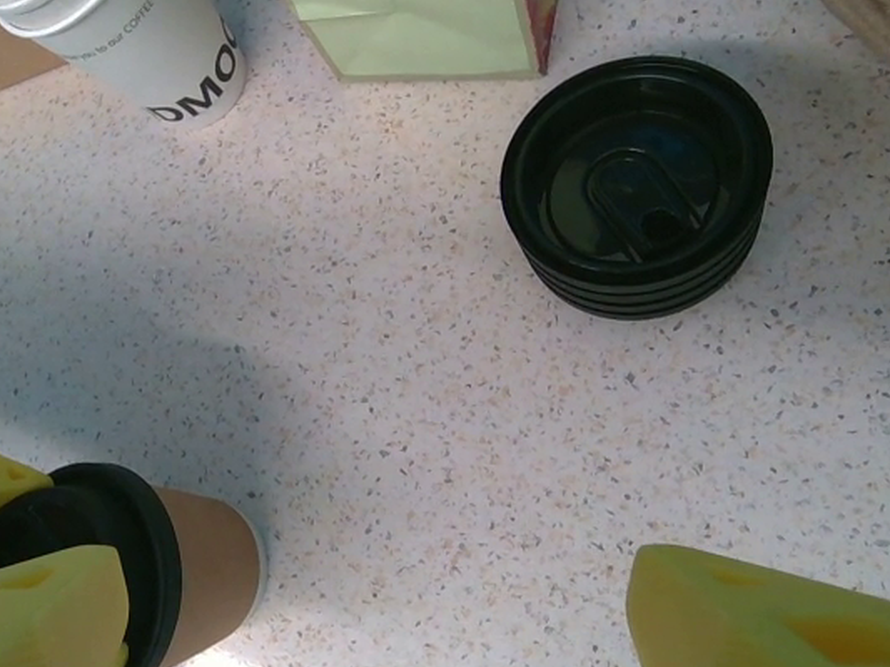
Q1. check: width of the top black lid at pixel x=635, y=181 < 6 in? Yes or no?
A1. yes

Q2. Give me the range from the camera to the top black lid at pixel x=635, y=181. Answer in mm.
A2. around 241 mm

